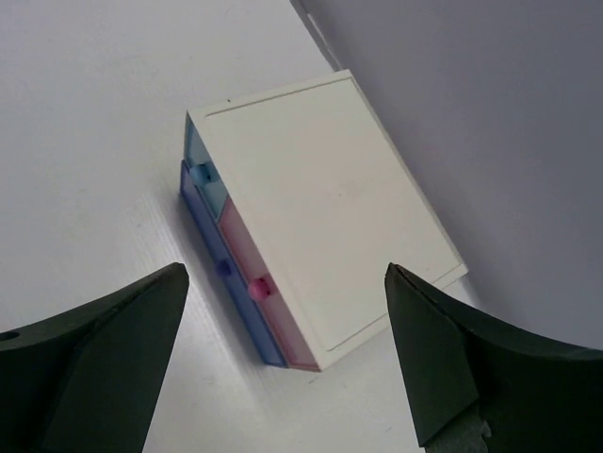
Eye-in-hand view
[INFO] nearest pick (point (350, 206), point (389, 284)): point (389, 284)
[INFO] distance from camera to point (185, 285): 15 cm
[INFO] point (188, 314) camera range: 40 cm
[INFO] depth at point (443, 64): 45 cm
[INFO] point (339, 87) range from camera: 36 cm
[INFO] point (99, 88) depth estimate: 44 cm
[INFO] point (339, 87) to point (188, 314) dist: 28 cm
